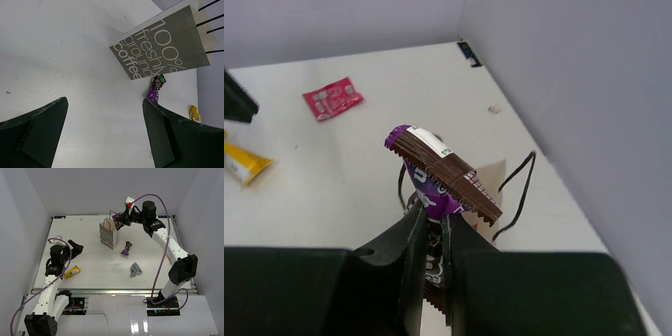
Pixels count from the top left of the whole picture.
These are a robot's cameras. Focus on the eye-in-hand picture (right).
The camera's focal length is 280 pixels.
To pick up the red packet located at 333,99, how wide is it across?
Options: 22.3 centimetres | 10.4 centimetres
10.4 centimetres
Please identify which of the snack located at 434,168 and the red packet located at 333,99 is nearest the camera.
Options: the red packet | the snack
the snack
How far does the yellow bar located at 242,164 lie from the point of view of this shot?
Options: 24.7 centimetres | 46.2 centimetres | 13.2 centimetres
46.2 centimetres
